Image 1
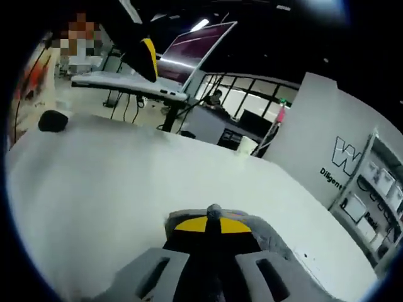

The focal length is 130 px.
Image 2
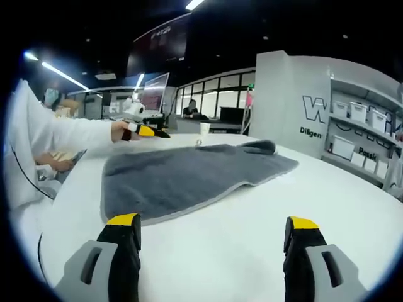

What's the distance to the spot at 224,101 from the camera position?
423 cm
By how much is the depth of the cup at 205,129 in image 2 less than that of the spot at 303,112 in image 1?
104 cm
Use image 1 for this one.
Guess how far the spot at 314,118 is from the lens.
177 cm
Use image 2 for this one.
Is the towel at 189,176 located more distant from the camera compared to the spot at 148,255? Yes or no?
yes
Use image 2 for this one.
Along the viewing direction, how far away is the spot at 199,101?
538 cm
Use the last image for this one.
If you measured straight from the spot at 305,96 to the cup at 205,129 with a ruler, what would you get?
229 cm
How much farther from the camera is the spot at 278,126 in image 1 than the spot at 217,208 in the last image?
200 cm
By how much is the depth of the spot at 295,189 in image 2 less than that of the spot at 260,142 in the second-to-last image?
221 cm
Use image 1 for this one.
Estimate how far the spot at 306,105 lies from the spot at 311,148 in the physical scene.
80 cm
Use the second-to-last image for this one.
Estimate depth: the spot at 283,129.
225 cm
